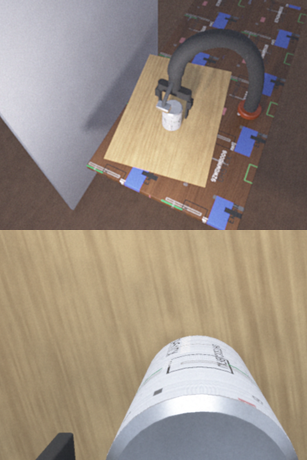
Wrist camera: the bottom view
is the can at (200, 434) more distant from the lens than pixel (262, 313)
Nope.
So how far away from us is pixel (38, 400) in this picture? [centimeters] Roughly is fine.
Close to 23 centimeters.
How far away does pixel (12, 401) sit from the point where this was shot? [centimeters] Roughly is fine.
23 centimeters, roughly.
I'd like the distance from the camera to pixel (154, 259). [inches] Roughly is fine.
Looks like 8 inches.
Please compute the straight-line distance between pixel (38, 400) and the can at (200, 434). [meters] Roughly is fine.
They're about 0.17 meters apart.
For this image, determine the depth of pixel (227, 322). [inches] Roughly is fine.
The camera is 8 inches from pixel (227, 322).
